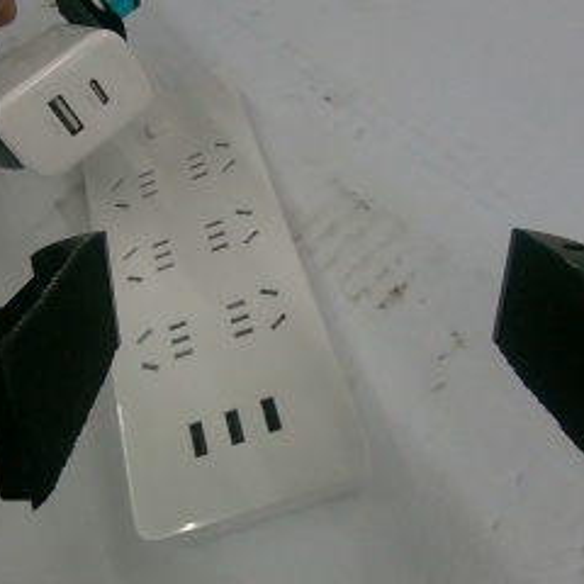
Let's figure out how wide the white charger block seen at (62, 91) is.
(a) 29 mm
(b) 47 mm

b

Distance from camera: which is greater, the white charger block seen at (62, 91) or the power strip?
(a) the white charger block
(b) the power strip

b

